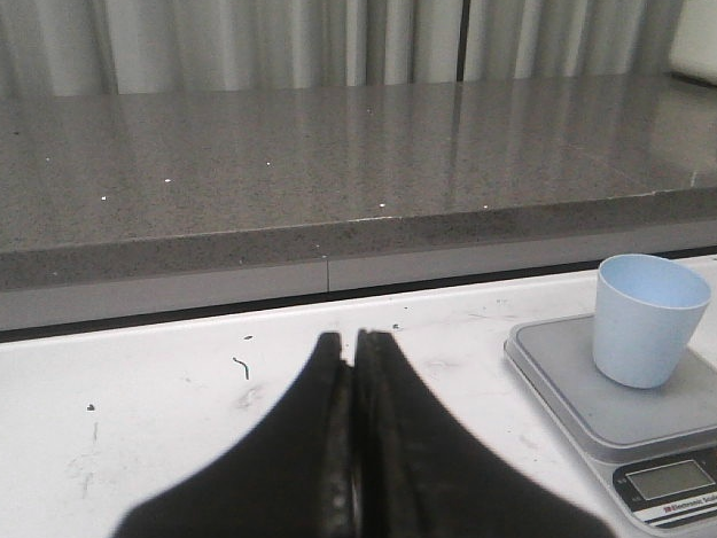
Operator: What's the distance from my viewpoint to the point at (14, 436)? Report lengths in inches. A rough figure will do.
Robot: about 18 in
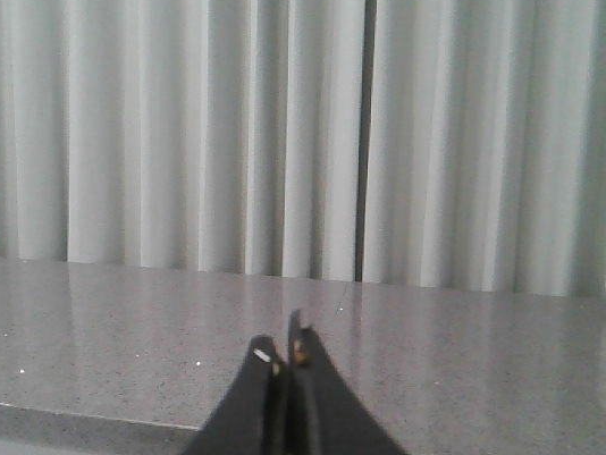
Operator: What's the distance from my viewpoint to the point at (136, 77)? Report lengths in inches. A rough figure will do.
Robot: about 47 in
